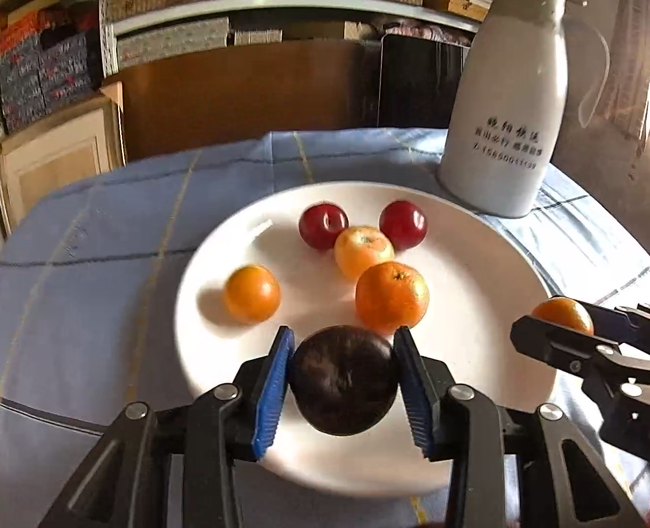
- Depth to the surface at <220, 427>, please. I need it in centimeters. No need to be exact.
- Around 6 centimeters
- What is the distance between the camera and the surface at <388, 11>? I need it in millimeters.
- Around 765 millimeters
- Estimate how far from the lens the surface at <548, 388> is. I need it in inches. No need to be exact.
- Around 5 inches
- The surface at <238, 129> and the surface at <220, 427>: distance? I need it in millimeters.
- Around 998 millimeters
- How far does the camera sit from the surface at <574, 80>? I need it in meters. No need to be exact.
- Around 0.86 meters
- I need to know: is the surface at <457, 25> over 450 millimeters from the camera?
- Yes
